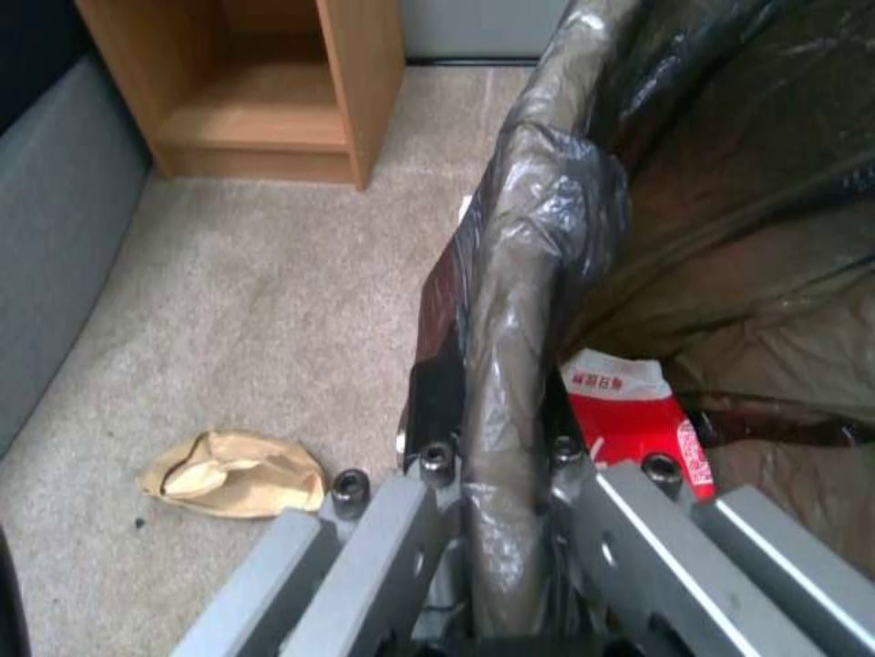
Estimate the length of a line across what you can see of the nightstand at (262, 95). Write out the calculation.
Actual size ≈ 48.1 cm
Endpoints: (122, 95), (397, 95)
Size in pixels = 397 - 122 = 275 px
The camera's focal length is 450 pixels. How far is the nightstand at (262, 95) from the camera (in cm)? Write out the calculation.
Distance from the camera = focal length · actual size / size in pixels = 450 · 48.1 / 275 = 78.7 cm
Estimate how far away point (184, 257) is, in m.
0.758
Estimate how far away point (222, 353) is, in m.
0.656
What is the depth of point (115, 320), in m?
0.705
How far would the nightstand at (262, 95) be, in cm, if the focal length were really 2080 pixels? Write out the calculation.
Distance from the camera = focal length · actual size / size in pixels = 2080 · 48.1 / 275 = 363.8 cm
